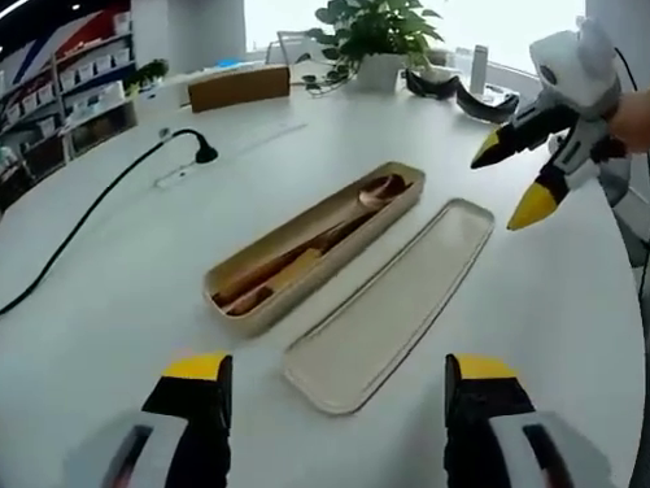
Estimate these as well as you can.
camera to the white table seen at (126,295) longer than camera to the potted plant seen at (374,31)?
No

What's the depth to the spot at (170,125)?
60.0cm

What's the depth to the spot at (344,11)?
62.4cm

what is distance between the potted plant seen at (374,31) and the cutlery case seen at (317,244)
77.9cm

